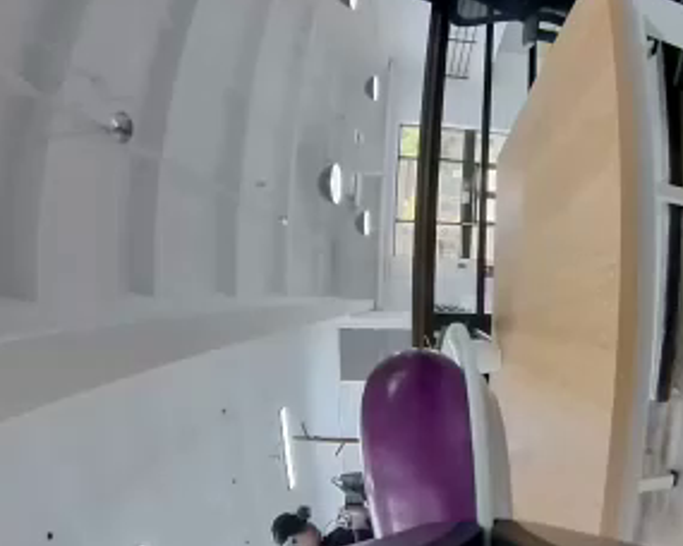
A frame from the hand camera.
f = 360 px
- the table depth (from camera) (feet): 1.4
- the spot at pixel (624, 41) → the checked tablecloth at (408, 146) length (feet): Can't see any checked tablecloth
